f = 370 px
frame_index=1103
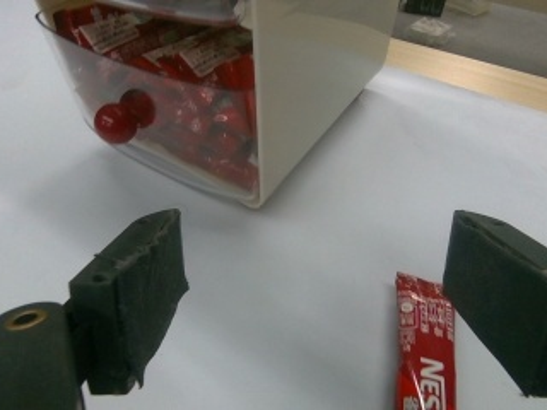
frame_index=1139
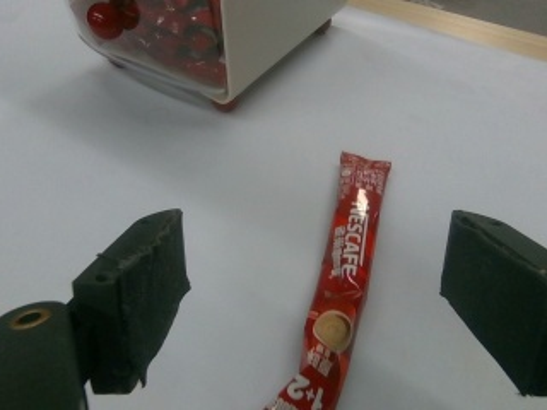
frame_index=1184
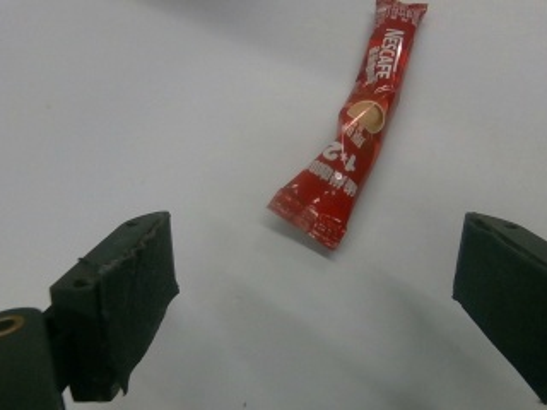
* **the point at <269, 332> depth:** 12.0 cm
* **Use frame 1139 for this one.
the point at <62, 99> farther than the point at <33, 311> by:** 17.6 cm
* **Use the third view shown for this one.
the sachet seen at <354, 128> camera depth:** 13.3 cm
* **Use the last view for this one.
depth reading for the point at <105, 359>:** 6.4 cm
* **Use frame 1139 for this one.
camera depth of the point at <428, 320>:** 15.2 cm
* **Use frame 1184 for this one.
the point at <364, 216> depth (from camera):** 14.0 cm
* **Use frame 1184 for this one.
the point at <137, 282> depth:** 7.4 cm
